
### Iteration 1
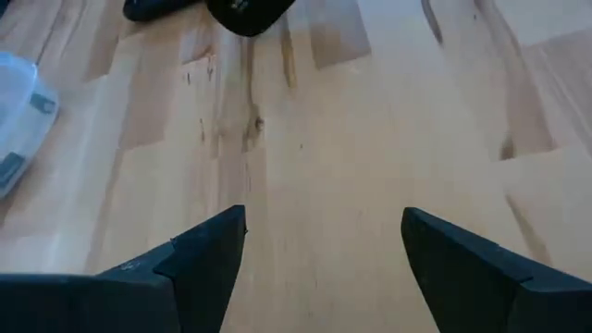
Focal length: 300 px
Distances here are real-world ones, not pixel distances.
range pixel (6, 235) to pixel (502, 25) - 0.42m
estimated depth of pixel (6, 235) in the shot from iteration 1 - 0.25m

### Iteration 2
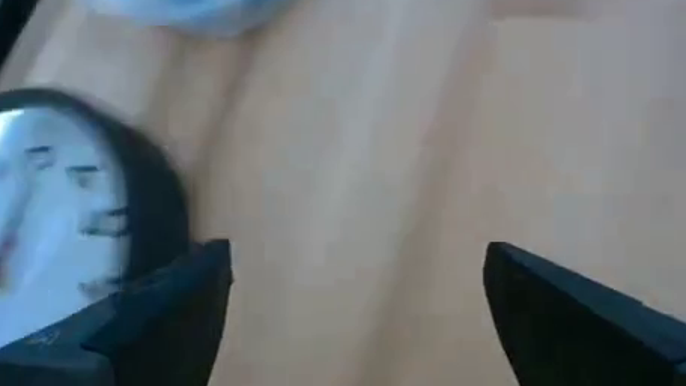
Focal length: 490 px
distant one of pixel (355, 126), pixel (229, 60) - Pixel (229, 60)
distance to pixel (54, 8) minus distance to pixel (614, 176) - 0.14m
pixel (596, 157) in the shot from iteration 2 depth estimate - 0.19m
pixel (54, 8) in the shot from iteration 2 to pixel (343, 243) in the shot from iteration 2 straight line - 0.28m
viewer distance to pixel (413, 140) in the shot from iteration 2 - 0.22m
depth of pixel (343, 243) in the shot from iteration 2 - 0.21m
